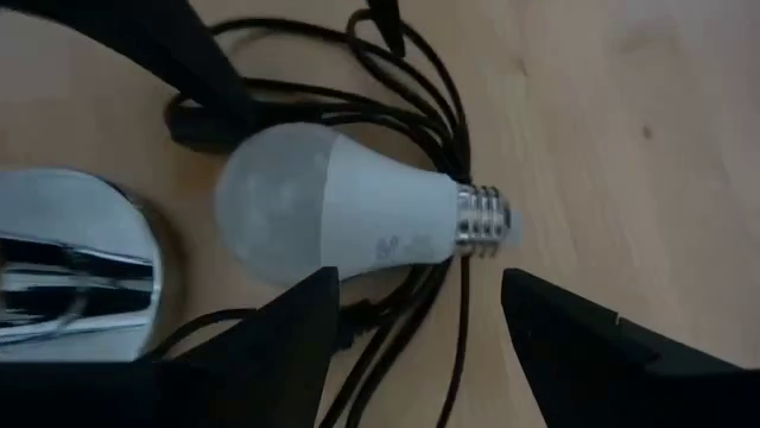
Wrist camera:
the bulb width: 46mm
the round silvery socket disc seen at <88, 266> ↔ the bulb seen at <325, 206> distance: 108mm
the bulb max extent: 86mm
